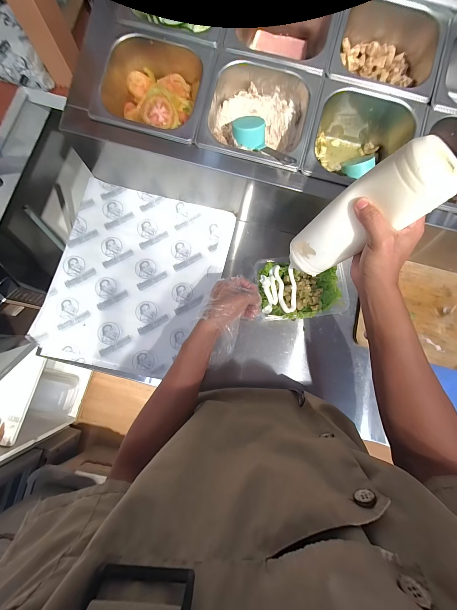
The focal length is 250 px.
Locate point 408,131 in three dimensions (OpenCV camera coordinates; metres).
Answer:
(0.300, -0.290, 0.420)

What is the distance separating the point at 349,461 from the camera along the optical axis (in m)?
0.26

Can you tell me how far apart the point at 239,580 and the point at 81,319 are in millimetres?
469

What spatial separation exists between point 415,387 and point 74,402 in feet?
4.21

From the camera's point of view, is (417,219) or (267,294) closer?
(417,219)

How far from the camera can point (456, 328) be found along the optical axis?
20.48 inches

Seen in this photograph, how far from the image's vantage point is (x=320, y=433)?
0.31 m

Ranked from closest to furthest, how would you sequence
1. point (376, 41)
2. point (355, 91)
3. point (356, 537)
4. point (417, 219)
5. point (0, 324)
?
point (356, 537)
point (417, 219)
point (355, 91)
point (376, 41)
point (0, 324)

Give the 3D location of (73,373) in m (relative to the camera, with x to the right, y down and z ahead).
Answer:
(-0.716, 0.316, 1.161)

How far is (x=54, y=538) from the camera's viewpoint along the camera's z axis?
0.21 metres

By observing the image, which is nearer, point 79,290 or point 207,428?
point 207,428

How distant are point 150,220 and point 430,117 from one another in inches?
20.58

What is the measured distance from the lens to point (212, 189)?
1.773 feet

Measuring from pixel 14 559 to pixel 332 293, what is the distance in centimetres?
51.6

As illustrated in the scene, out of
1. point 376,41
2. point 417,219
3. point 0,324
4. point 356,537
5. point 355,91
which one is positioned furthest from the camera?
point 0,324

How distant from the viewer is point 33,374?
0.83m

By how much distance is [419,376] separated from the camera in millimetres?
312

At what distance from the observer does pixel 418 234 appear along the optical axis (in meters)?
0.31

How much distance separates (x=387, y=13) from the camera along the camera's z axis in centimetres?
44.7

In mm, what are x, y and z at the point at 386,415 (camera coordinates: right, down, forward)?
(207, 144, 330)

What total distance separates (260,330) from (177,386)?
215 millimetres

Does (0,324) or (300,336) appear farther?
(0,324)

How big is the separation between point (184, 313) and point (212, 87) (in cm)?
38.5
